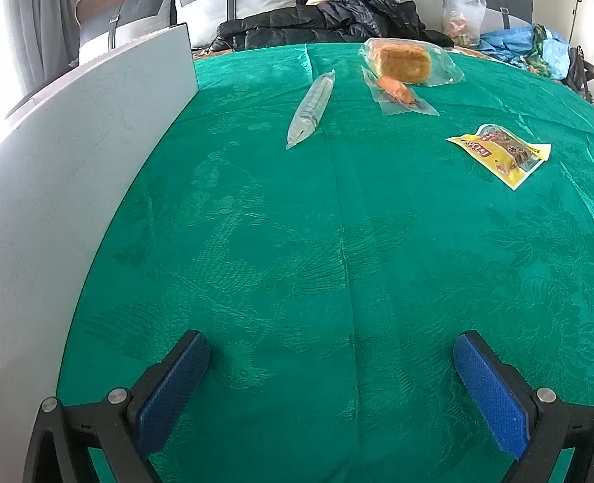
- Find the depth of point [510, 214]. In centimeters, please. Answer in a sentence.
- The estimated depth of point [510, 214] from the camera is 14.5 centimeters.
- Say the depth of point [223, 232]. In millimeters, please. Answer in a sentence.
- The distance between the lens and point [223, 232] is 154 millimeters.
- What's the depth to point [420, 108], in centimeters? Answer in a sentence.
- Point [420, 108] appears at a camera distance of 24.1 centimeters.
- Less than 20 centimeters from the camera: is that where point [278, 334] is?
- Yes.
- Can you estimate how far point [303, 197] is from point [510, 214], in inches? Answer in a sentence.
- The distance from point [510, 214] to point [303, 197] is 5.2 inches.
